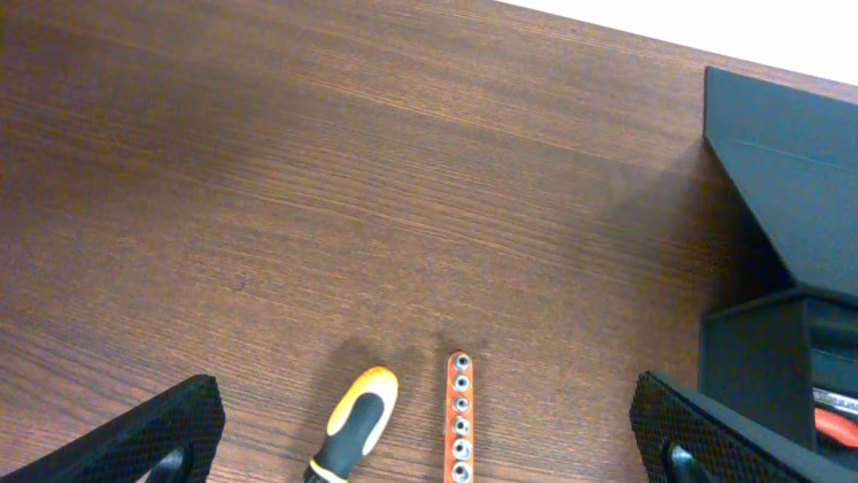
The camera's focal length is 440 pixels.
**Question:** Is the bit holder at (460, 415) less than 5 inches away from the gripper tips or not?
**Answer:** Nope.

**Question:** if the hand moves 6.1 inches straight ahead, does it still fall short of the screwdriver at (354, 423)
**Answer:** Nope.

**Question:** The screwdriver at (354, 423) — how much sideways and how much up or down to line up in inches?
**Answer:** 1.7 inches to the left, 5.0 inches down.

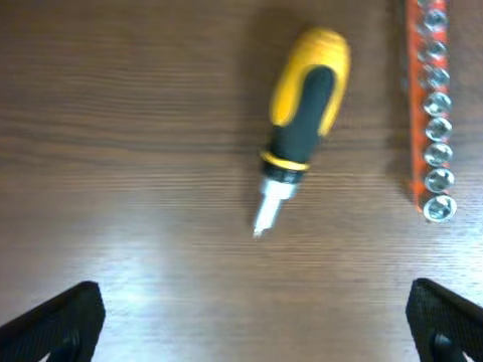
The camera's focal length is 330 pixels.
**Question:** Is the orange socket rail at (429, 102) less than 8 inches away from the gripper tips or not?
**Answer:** Yep.

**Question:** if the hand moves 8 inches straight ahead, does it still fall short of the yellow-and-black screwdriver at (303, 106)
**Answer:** Nope.

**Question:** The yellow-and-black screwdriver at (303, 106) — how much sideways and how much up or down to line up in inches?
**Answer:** 0.9 inches to the right, 1.4 inches up.

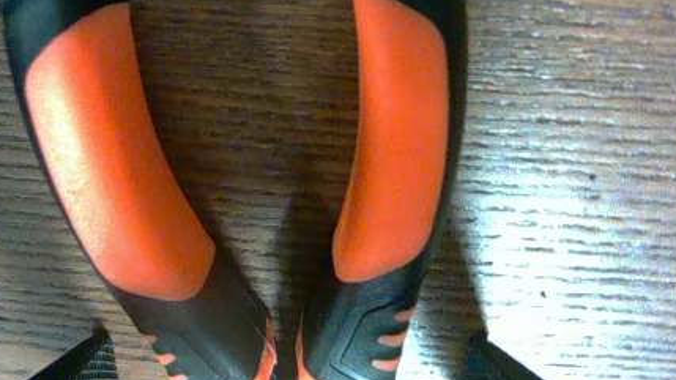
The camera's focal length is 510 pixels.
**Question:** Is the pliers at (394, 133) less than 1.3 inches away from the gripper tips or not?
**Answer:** Nope.

